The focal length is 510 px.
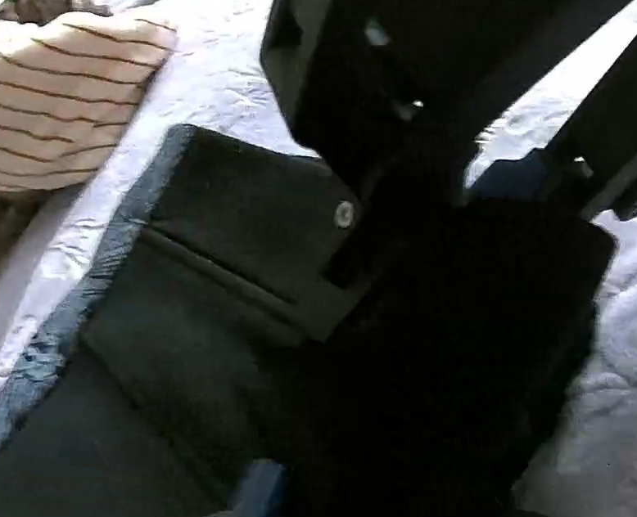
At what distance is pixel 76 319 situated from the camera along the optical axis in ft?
0.64

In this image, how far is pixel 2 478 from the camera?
16.7cm

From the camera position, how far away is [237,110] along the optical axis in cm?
27.8

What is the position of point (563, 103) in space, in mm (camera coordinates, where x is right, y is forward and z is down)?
(100, 190, -70)

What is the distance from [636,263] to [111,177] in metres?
0.33

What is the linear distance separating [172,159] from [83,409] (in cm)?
10.1

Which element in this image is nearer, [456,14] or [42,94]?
[456,14]

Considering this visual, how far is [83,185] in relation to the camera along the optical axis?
38.0 centimetres

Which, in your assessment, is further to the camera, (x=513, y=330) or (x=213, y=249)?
(x=213, y=249)

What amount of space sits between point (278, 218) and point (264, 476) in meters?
0.08

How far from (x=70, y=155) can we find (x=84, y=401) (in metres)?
0.26

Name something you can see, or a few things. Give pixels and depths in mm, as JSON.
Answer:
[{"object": "cream striped garment", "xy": [44, 111], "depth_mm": 330}, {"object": "pants", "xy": [290, 406], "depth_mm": 121}]

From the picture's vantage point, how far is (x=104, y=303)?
0.616ft

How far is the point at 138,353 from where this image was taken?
16.1 centimetres

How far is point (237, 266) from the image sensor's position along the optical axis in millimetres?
153

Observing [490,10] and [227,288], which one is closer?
[490,10]

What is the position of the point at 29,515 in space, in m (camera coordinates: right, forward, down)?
(-0.112, 0.149, 0.089)

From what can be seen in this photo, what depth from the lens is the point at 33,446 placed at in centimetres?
16.9
